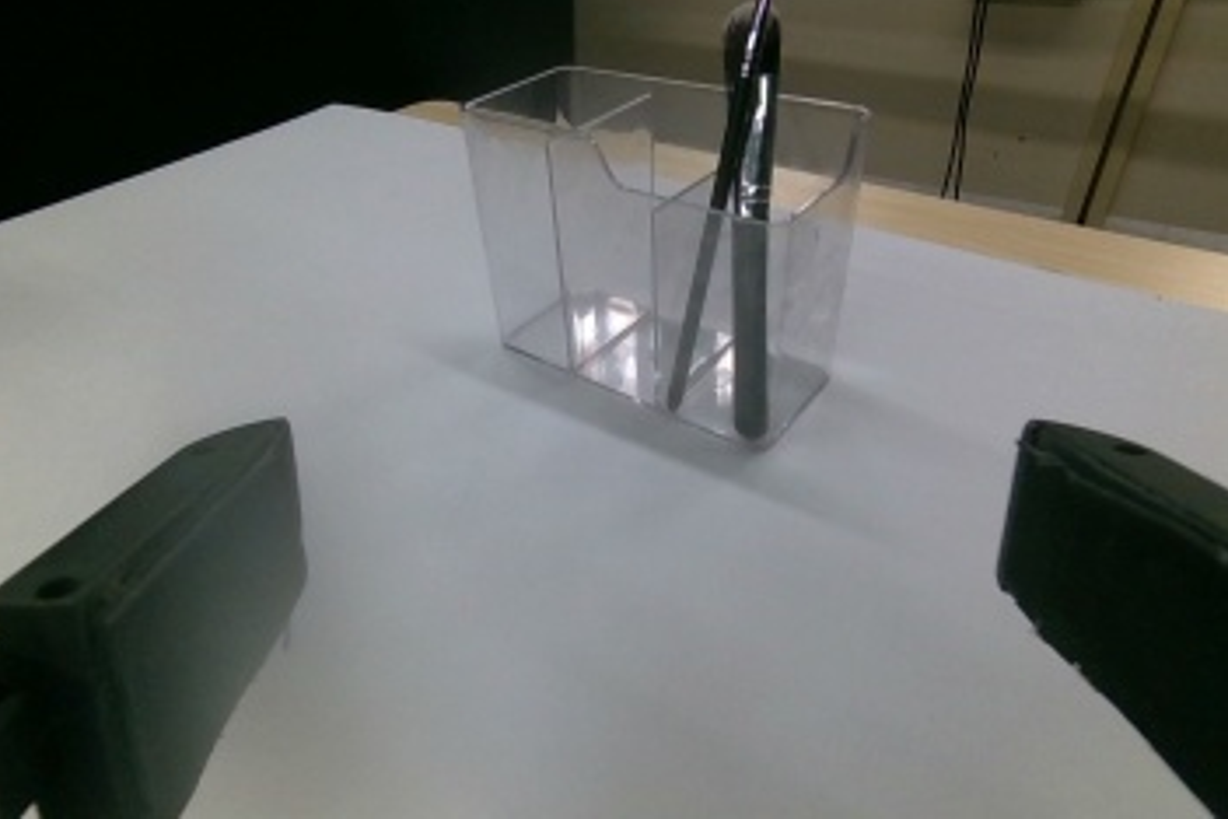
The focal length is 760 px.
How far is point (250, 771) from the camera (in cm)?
18.5
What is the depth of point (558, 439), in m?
0.275
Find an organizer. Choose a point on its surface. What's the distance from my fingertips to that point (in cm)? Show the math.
Where the fingertips would meet: at (643, 441), depth ≈ 11.2 cm
Organizer: at (593, 141), depth ≈ 23.3 cm
Ahead = object depth − fingertip depth = 23.3 − 11.2 = 12.1 cm
Right of the fingertips ≈ -0.6 cm
Down from the fingertips ≈ -8.5 cm
Distance = √(ahead² + right² + down²) = √(12.1² + (-0.6)² + (-8.5)²) = 14.8 cm
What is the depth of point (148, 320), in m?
0.366
